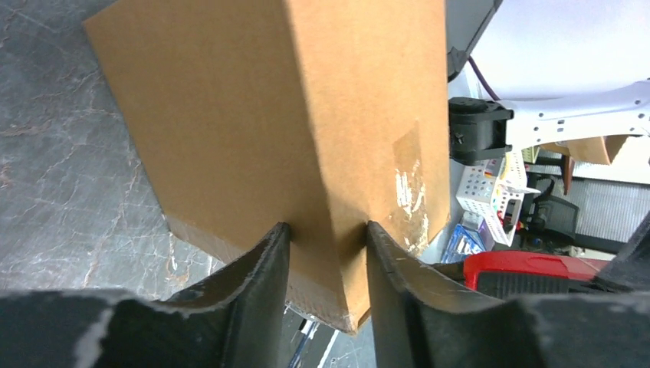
(1) Along the approach direction, how far must the gripper still advance to reach the box near (280, 95) in millimetres?
Solution: 15 millimetres.
(2) The box near (280, 95) sideways from the fingers: how far in millimetres?
Solution: Left: 15 millimetres.
